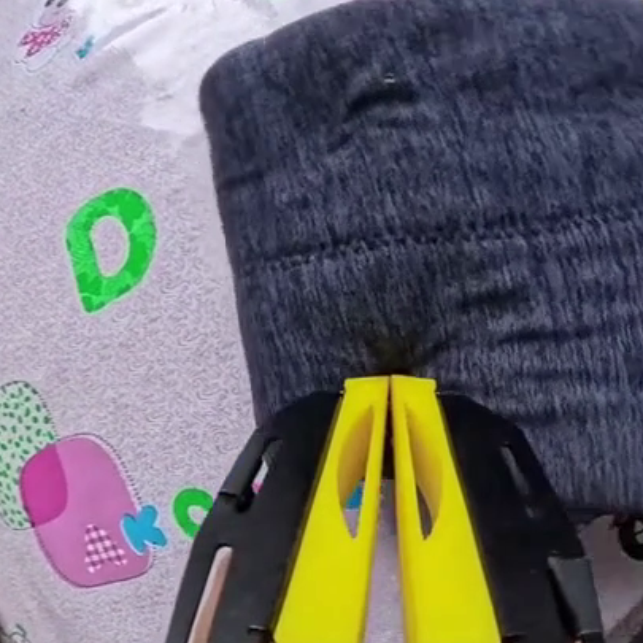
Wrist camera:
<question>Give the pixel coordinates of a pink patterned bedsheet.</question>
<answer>(81, 94)</answer>
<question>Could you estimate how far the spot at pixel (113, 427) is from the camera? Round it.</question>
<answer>roughly 0.33 meters</answer>
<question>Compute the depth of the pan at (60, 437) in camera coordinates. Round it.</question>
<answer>not in view</answer>
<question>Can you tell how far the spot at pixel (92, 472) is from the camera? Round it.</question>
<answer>roughly 0.33 meters</answer>
